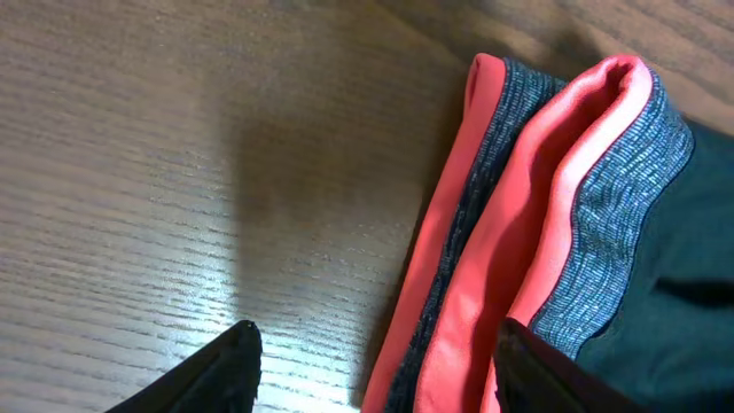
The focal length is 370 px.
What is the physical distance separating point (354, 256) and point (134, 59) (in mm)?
99

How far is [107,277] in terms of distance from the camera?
4.97 inches

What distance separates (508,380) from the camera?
0.083 metres

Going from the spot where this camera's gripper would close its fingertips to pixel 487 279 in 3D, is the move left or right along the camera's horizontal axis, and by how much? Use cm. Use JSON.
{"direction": "right", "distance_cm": 3.9}

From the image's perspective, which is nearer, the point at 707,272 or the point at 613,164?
the point at 613,164

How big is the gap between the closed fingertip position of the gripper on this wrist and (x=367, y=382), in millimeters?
60

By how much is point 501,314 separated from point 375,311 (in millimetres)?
46

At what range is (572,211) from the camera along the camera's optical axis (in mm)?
116

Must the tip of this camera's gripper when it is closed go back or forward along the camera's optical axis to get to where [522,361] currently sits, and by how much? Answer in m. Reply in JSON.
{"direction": "back", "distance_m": 0.023}

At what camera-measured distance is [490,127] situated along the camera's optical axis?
0.422 feet

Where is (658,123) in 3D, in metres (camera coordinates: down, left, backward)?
(-0.027, -0.093, -0.119)

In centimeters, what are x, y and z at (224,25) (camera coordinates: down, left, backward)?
(-6.1, 4.9, -12.4)

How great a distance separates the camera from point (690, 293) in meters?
0.162

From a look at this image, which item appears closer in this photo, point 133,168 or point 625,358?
point 133,168

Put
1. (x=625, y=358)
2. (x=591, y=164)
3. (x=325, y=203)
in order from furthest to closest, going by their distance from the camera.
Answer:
1. (x=625, y=358)
2. (x=325, y=203)
3. (x=591, y=164)

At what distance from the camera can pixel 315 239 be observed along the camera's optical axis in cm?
13.6

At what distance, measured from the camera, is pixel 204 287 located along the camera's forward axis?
0.432ft

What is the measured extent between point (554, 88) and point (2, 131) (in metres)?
0.181

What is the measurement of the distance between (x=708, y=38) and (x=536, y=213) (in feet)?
0.380

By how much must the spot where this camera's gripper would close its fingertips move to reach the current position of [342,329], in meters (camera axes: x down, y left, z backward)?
(0.013, 0.010, -0.046)

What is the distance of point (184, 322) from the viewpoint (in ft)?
0.432

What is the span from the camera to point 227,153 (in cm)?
12.8

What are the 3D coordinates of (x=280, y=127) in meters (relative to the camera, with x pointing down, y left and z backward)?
(-0.028, 0.031, -0.130)

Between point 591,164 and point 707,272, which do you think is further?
point 707,272

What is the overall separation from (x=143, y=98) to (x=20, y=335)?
0.090 meters

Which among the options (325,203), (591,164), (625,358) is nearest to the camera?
(591,164)

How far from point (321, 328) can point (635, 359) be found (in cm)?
13.8
